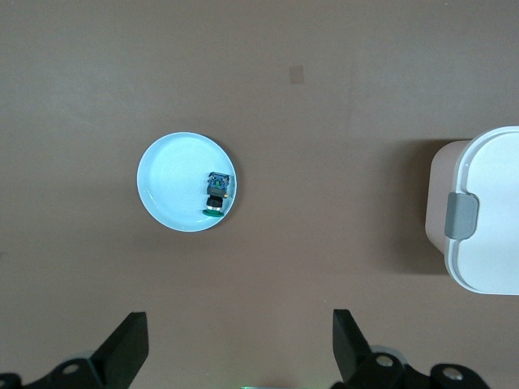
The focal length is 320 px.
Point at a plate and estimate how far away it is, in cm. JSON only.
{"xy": [177, 164], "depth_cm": 58.3}
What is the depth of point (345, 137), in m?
0.559
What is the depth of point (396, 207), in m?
0.578
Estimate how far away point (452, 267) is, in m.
0.448
